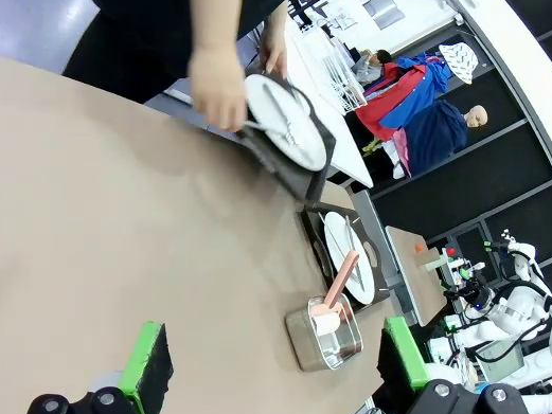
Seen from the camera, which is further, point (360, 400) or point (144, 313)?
point (360, 400)

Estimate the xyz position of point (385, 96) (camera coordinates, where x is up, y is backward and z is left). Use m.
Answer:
(0.622, -2.049, -0.613)

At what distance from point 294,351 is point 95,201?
39.6cm

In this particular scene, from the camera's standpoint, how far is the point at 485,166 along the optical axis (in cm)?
425.7

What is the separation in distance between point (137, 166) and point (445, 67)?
6.519 feet

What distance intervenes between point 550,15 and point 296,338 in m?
5.151

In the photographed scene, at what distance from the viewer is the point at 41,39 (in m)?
1.452

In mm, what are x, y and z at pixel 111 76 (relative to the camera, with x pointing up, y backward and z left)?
(263, -691, 326)

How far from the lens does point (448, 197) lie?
4.571 meters

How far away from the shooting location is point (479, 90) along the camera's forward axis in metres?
4.270

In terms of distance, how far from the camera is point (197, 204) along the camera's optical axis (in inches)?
22.66

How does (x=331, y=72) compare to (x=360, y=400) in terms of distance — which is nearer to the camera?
(x=360, y=400)

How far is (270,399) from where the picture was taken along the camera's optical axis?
50.6 centimetres

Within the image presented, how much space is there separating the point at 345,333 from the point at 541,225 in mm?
4258

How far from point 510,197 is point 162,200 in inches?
181.81

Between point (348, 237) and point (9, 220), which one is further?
point (348, 237)

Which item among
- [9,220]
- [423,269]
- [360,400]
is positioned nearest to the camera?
[9,220]

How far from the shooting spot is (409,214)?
493.3 centimetres

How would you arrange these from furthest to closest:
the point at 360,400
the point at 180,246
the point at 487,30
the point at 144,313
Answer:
the point at 487,30 > the point at 360,400 > the point at 180,246 > the point at 144,313

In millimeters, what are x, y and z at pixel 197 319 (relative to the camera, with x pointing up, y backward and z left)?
(-142, -467, 100)

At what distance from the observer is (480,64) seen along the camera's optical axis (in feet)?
13.943

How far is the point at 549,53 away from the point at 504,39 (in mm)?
601

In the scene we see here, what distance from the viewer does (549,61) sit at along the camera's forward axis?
355.9cm
